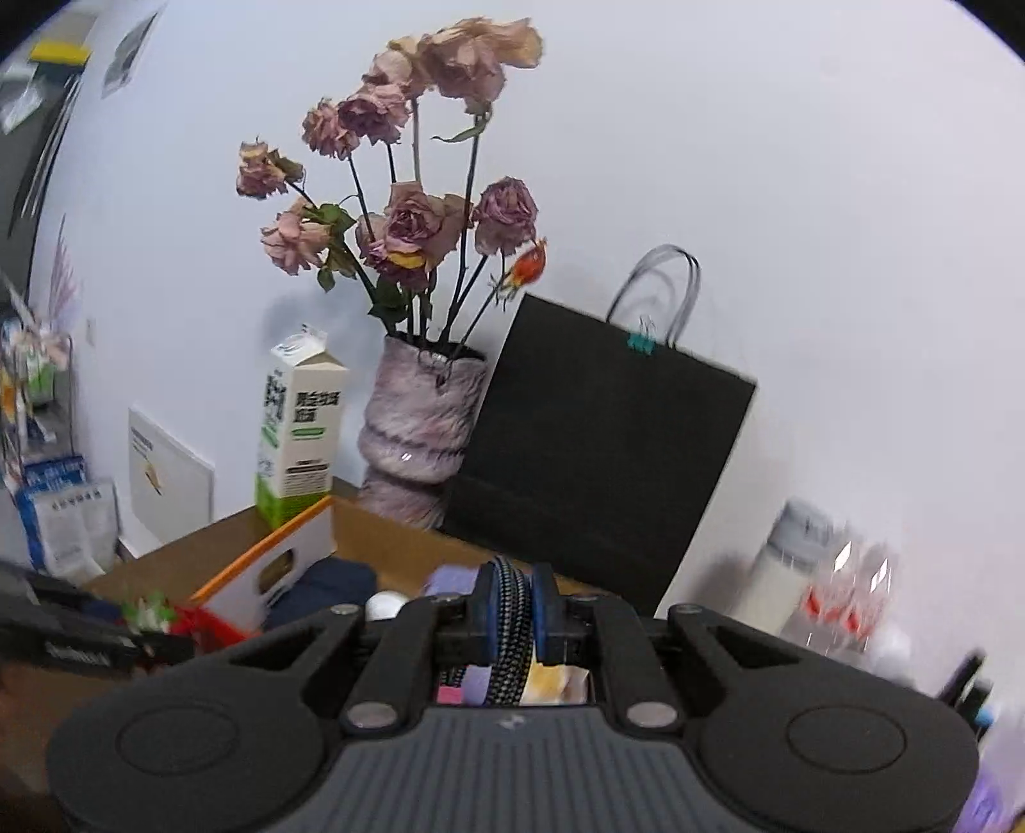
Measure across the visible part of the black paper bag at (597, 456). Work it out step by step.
Real span ~ 24.3 cm
Endpoints: (481, 409), (708, 501)
Span in pixels = sqrt((708 - 481)**2 + (501 - 409)**2) = 245 px
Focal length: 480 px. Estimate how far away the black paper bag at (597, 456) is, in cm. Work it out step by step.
Distance from the camera = focal length * real span / span in pixels = 480 * 24.3 / 245 = 47.6 cm
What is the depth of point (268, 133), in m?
0.626
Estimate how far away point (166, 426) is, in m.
0.885
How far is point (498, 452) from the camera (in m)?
0.494
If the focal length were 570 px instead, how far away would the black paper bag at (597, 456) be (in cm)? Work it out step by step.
Distance from the camera = focal length * real span / span in pixels = 570 * 24.3 / 245 = 56.5 cm
